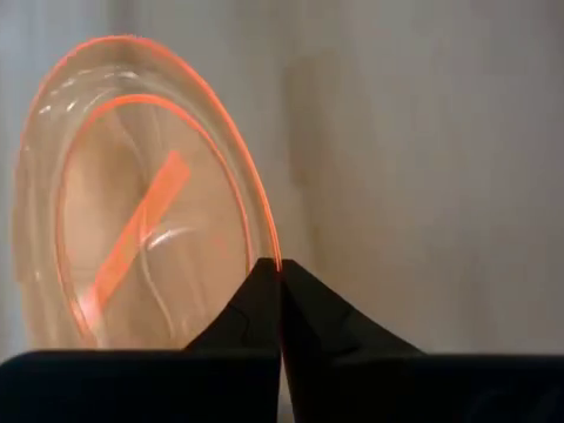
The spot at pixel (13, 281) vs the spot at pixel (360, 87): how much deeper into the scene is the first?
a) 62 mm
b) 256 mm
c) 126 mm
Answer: c)
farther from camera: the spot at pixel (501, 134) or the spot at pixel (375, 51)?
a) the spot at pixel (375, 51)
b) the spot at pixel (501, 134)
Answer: a)
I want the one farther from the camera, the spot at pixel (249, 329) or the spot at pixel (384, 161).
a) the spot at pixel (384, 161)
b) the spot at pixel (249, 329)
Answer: a)
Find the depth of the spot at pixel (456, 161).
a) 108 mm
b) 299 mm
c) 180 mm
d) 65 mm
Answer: c)
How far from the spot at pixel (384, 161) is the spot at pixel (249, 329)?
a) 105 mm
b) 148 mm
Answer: b)
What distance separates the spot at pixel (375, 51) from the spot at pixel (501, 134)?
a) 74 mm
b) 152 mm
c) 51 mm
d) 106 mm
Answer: a)
